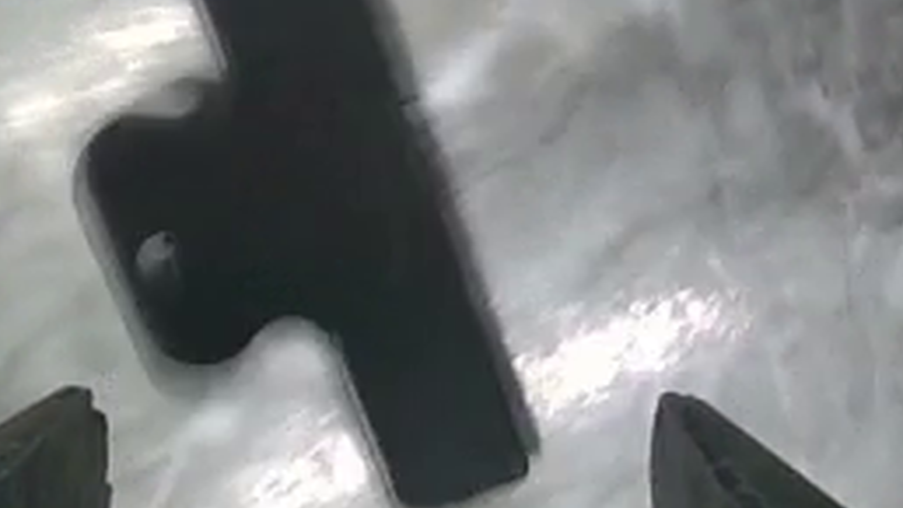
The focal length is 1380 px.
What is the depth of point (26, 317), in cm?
22.2
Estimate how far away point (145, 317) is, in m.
0.198
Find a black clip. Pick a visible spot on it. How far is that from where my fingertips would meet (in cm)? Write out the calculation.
Where the fingertips would meet: at (376, 423), depth: about 14.9 cm
Black clip: at (285, 197), depth: about 19.0 cm
Ahead = object depth - fingertip depth = 19.0 - 14.9 = 4.1 cm
Right of the fingertips: about -1.4 cm
Down from the fingertips: about -2.6 cm
Distance = sqrt(ahead^2 + right^2 + down^2) = sqrt(4.1^2 + (-1.4)^2 + (-2.6)^2) = 5.1 cm
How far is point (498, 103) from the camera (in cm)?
18.3
